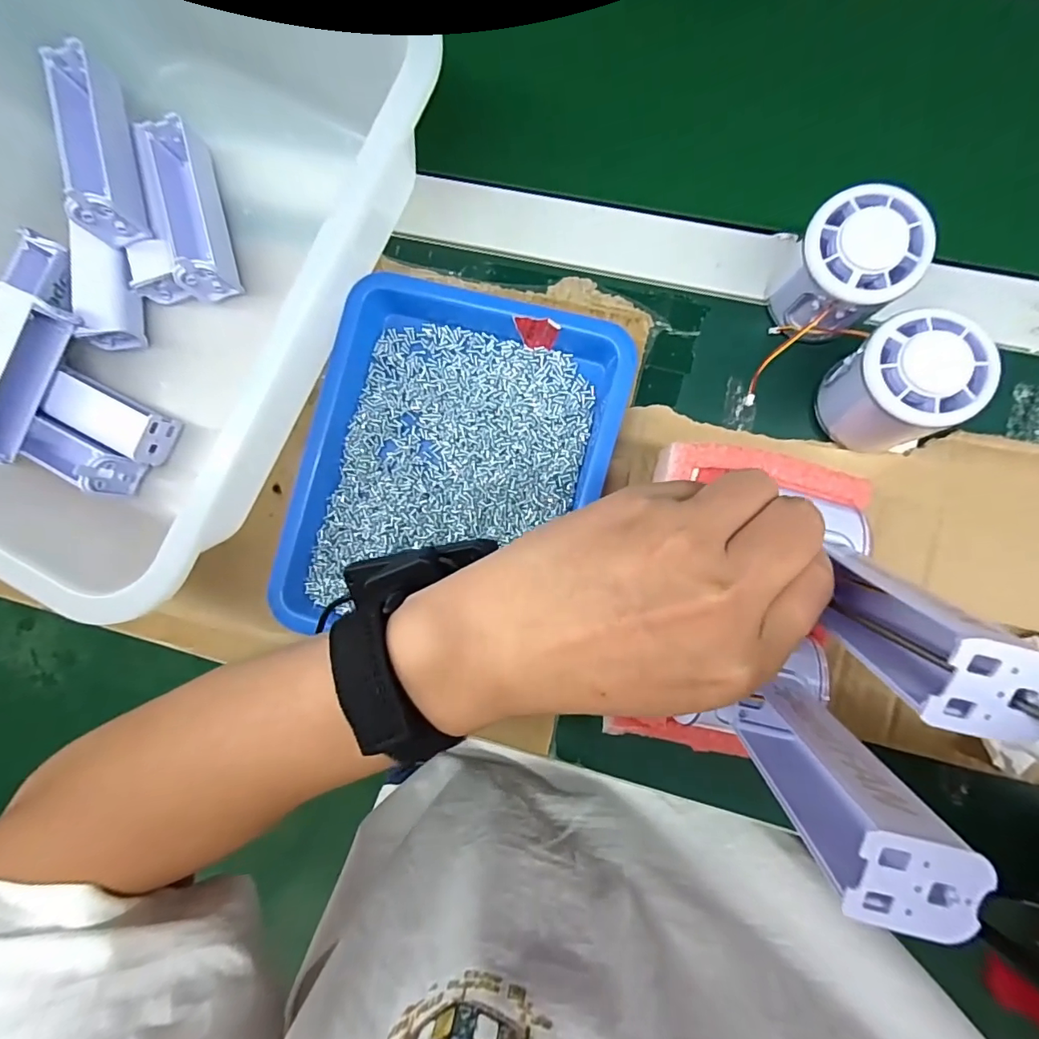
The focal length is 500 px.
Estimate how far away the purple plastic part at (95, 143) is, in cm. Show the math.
Endpoints: (72, 38), (115, 248)
Physical span ≈ 12.8 cm
Span in pixels = √((115 − 72)² + (248 − 38)²) = 214 px
Depth = focal length × physical span / span in pixels = 500 × 12.8 / 214 = 29.9 cm
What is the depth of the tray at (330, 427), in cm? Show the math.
Endpoints: (404, 275), (308, 634)
Physical span ≈ 22.4 cm
Span in pixels = √((404 − 308)² + (634 − 275)²) = 372 px
Depth = focal length × physical span / span in pixels = 500 × 22.4 / 372 = 30.1 cm
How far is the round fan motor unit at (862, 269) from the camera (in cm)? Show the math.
Endpoints: (774, 323), (926, 207)
Physical span ≈ 10.3 cm
Span in pixels = √((926 − 774)² + (323 − 207)²) = 191 px
Depth = focal length × physical span / span in pixels = 500 × 10.3 / 191 = 27.0 cm
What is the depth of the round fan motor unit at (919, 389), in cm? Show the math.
Endpoints: (821, 429), (988, 336)
Physical span ≈ 9.9 cm
Span in pixels = √((988 − 821)² + (429 − 336)²) = 191 px
Depth = focal length × physical span / span in pixels = 500 × 9.9 / 191 = 25.9 cm
